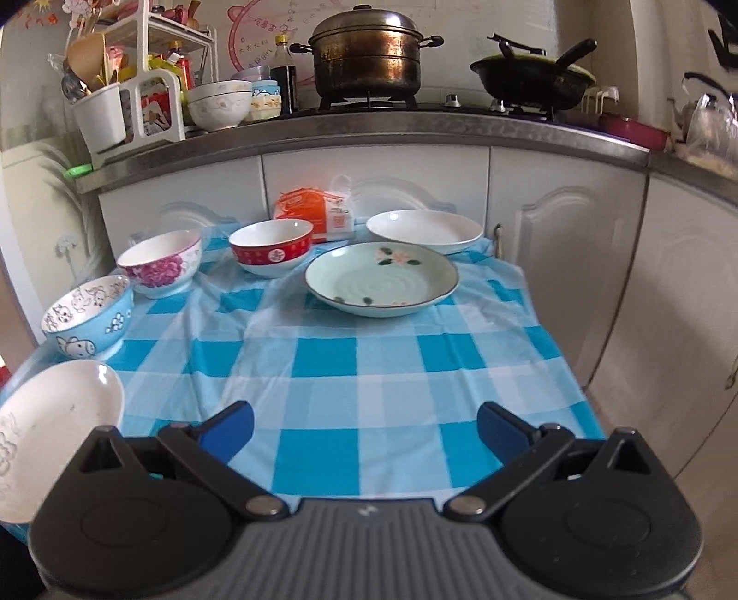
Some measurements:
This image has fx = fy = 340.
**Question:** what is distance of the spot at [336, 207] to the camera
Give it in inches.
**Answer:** 19.5

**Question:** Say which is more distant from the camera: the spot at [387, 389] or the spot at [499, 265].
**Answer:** spot at [499, 265]

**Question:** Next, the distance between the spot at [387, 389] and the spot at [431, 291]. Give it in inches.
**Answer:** 5.9

